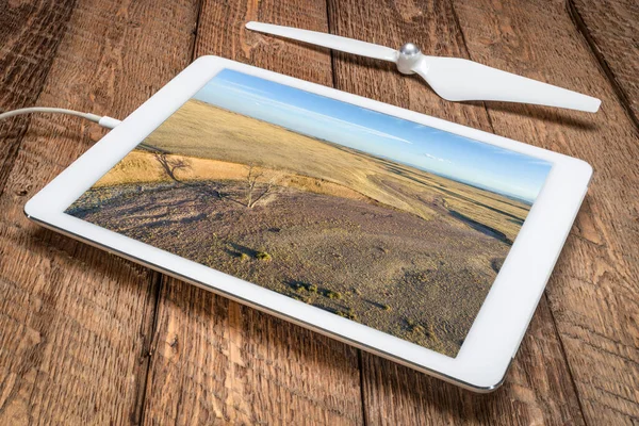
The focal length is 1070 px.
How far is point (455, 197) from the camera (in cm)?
54.2
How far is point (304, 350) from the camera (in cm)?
48.6
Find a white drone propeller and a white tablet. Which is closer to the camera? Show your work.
White drone propeller: at (447, 72), depth ≈ 65.5 cm
White tablet: at (331, 214), depth ≈ 52.6 cm
Depths: 52.6 < 65.5
Closer: white tablet
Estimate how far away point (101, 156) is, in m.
0.544
